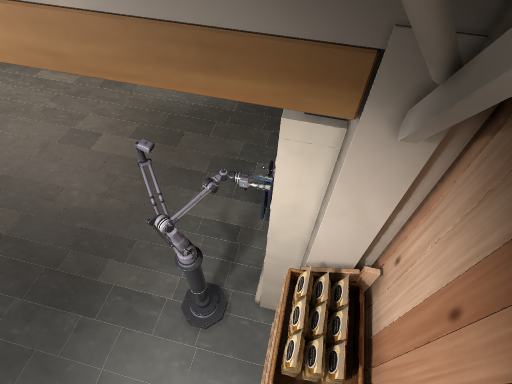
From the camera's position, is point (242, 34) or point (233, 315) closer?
point (242, 34)

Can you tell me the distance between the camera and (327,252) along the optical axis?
135.7 centimetres

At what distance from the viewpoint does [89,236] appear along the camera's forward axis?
286.3 centimetres

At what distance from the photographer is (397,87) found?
69.8 centimetres

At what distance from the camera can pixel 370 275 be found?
135.6 cm

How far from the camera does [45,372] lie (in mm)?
2164

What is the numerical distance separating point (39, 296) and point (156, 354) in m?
1.15

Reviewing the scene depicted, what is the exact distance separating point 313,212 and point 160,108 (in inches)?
136.53

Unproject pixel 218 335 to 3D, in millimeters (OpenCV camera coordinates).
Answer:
(-298, 1139, 2349)

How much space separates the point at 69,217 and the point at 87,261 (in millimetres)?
586

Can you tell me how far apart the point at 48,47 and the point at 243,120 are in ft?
10.66

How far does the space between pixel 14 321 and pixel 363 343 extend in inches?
104.56

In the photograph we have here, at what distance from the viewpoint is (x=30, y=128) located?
3802 millimetres

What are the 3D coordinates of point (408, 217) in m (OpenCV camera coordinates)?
(0.600, 0.100, 1.164)

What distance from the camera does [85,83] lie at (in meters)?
4.46

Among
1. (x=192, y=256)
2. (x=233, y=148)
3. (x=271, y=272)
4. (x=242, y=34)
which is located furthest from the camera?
(x=233, y=148)

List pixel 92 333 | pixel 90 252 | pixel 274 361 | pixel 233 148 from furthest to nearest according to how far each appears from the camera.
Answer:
1. pixel 233 148
2. pixel 90 252
3. pixel 92 333
4. pixel 274 361

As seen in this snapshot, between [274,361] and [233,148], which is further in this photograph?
[233,148]

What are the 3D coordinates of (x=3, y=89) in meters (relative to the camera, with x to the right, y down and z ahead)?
(-3.677, -1.493, 4.310)

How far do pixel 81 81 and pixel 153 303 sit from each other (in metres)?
3.74

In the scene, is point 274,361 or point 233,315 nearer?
point 274,361

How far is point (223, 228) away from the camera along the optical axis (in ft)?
9.70

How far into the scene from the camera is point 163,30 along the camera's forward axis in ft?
2.38
